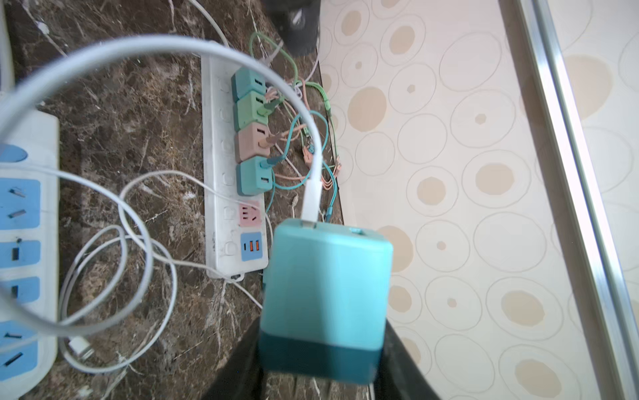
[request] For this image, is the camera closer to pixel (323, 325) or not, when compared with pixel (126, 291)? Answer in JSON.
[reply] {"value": true}
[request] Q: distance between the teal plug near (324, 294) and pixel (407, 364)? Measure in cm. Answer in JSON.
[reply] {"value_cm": 3.0}
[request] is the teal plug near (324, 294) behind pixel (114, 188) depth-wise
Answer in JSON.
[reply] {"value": false}
